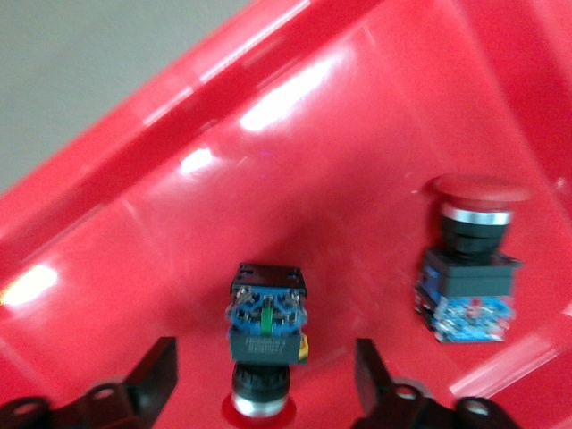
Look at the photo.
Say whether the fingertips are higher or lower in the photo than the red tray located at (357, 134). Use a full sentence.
In the photo, the fingertips appear lower than the red tray located at (357, 134).
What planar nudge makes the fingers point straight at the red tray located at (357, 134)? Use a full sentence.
The sideways and vertical offset from the gripper's axis to the red tray located at (357, 134) is 0.044 m right and 0.102 m up.
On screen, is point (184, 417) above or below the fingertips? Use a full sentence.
Point (184, 417) appears below the fingertips in the picture.
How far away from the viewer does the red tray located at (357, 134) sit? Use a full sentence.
The distance from the camera to the red tray located at (357, 134) is 0.170 m.
